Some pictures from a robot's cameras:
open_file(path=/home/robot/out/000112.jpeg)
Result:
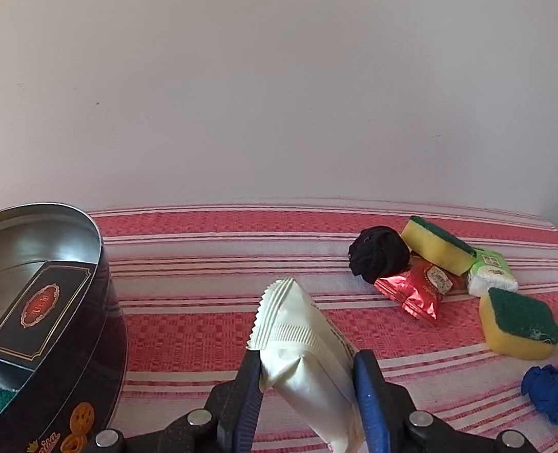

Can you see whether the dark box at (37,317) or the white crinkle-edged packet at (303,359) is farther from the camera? dark box
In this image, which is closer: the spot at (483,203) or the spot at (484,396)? spot at (484,396)
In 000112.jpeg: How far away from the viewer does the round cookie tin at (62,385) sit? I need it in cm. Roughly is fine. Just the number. 10
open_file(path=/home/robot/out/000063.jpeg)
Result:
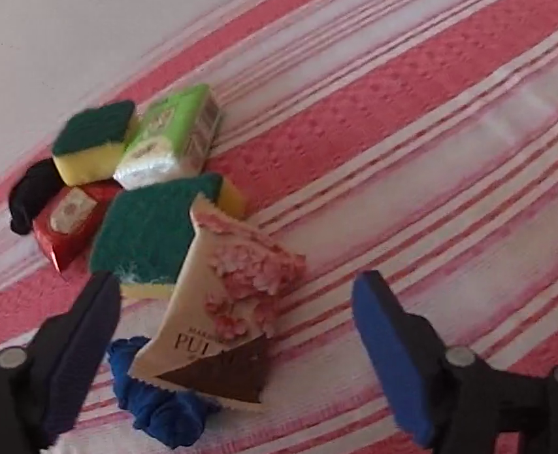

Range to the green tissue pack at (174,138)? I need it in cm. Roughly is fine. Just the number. 21
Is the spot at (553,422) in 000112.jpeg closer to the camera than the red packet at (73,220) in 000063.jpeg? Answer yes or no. yes
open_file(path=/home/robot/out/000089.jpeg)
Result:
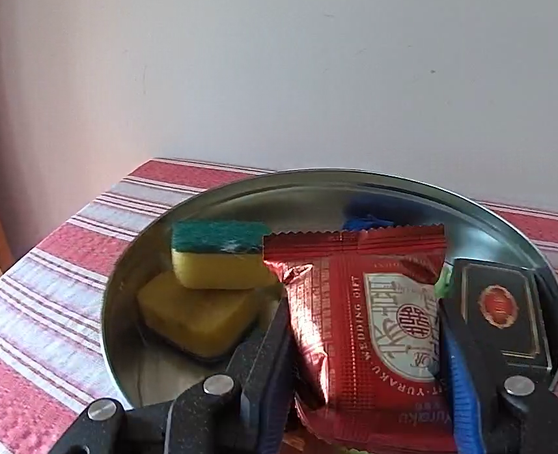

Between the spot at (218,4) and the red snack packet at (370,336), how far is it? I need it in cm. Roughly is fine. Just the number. 41
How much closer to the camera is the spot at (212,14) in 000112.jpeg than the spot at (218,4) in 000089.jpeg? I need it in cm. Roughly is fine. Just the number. 11
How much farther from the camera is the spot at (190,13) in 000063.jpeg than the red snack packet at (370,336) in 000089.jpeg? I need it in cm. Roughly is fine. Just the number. 27
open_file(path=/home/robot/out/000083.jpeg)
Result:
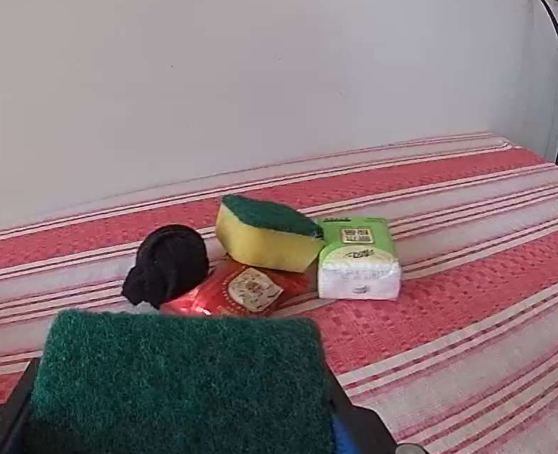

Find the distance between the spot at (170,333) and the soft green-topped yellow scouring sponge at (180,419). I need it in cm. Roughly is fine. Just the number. 2
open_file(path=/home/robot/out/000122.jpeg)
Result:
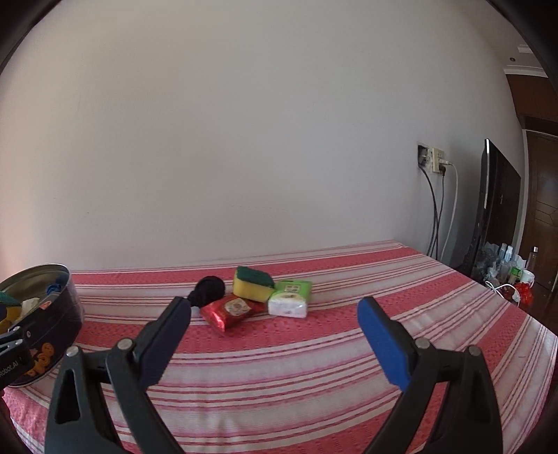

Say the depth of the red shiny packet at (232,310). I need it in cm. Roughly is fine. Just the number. 25
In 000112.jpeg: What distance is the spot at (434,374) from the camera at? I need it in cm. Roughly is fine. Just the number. 17
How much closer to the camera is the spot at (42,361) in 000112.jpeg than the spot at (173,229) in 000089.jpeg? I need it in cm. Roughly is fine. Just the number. 18
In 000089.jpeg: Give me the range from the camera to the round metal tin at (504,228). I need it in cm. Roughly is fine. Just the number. 23
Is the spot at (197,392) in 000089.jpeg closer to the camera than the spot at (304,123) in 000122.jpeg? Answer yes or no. yes
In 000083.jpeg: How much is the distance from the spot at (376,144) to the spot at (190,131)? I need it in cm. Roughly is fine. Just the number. 23
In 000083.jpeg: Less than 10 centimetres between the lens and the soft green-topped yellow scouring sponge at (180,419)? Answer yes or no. yes
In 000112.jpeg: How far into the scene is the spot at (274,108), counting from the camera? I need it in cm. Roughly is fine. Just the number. 35
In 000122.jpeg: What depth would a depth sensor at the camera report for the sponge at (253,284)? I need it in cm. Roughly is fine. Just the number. 28
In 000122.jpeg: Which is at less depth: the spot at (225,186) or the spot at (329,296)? spot at (329,296)
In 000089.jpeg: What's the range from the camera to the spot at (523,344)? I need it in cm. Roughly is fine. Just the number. 16
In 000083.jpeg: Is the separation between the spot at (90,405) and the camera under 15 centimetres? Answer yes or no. yes
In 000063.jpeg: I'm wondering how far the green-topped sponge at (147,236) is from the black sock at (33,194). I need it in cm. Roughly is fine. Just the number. 13
